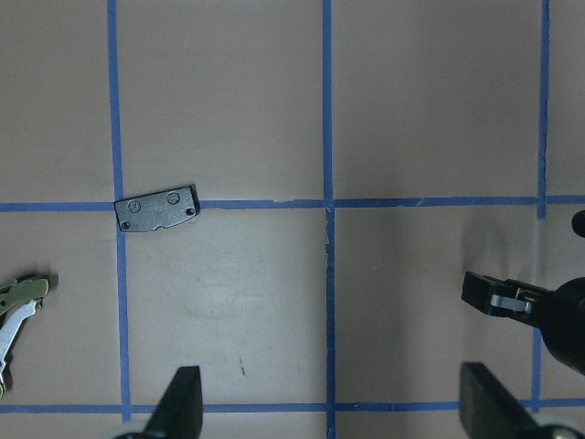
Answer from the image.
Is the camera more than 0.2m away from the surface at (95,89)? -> Yes.
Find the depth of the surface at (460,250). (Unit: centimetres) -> 48.8cm.
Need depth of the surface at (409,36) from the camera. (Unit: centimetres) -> 47.3cm.
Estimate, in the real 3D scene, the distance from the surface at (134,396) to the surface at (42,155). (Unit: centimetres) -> 29.8cm.
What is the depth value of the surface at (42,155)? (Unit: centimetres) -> 48.2cm.
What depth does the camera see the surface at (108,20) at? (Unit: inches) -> 18.6in.
